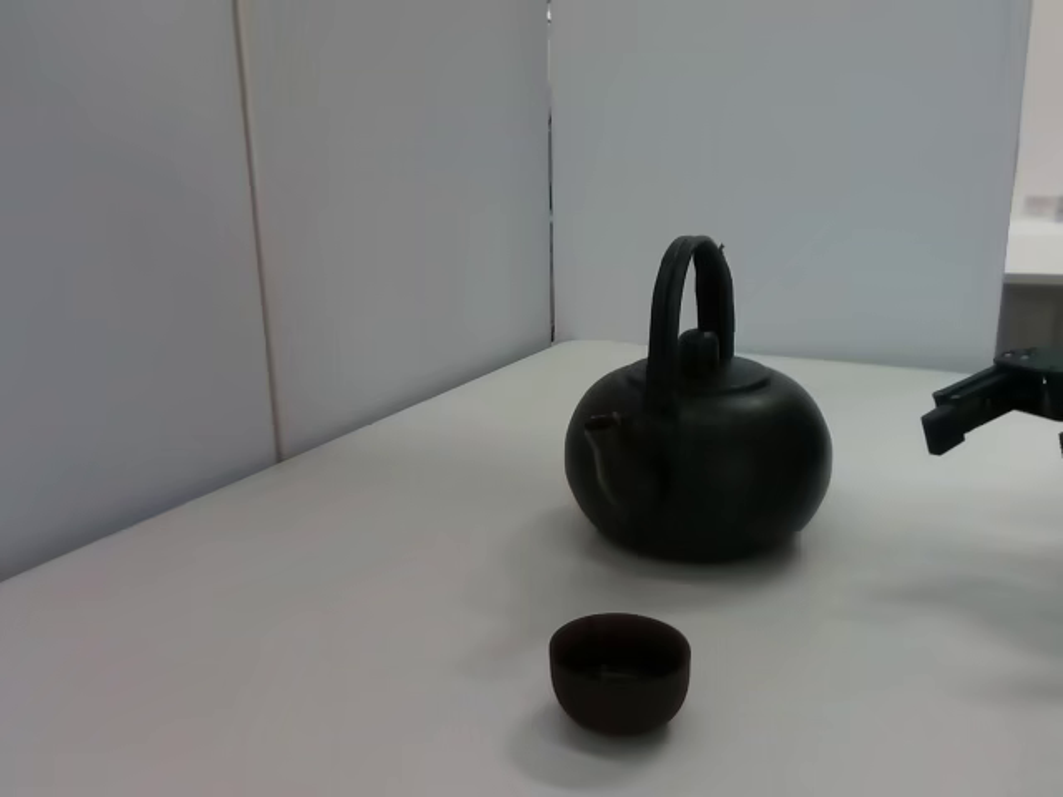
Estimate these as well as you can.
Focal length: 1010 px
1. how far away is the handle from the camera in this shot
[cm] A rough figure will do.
52 cm.
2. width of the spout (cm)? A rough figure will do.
3 cm.
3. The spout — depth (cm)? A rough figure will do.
46 cm.
